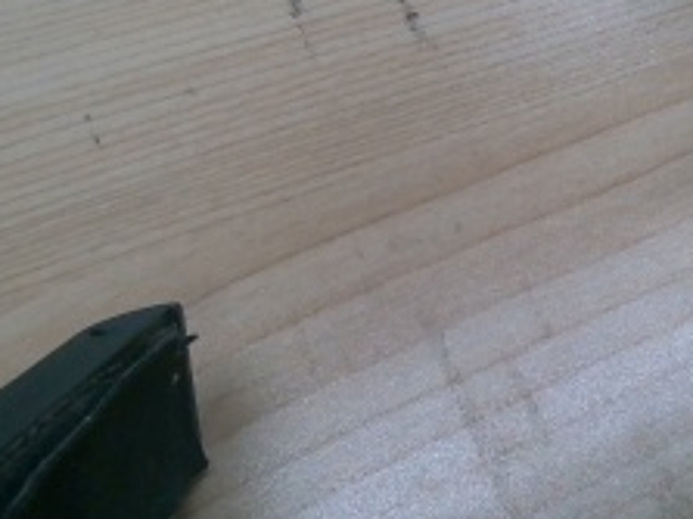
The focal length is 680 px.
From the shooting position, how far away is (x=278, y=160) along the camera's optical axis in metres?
0.12

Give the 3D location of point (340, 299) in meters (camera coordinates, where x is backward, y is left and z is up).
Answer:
(-0.108, 0.001, -0.006)

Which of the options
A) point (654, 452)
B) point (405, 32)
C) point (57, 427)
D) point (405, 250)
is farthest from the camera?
point (405, 32)

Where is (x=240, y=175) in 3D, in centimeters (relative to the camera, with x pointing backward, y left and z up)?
(-12.3, 1.8, 1.5)

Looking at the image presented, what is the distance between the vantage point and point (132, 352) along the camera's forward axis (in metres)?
0.08

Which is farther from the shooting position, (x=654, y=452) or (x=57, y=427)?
(x=654, y=452)

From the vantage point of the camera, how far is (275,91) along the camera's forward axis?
132mm

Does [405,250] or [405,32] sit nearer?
[405,250]

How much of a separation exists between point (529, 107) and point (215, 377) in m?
0.07

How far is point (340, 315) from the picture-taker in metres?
0.11

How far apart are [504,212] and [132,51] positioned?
0.08 m

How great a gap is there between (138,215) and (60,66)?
0.04 m

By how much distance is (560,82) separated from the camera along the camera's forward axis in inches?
4.89

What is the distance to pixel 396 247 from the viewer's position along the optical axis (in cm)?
11.2

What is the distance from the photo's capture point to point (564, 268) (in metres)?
0.10

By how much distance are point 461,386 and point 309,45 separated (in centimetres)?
7.6

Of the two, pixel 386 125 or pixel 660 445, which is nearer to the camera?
pixel 660 445

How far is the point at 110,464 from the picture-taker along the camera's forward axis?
70mm

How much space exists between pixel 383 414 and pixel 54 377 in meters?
0.04

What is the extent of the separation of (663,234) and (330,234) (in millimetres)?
55

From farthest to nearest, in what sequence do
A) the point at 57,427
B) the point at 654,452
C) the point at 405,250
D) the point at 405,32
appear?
the point at 405,32 > the point at 405,250 > the point at 654,452 > the point at 57,427

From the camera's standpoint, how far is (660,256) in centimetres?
10.4

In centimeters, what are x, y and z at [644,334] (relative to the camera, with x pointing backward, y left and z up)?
(-9.8, -4.6, -1.1)
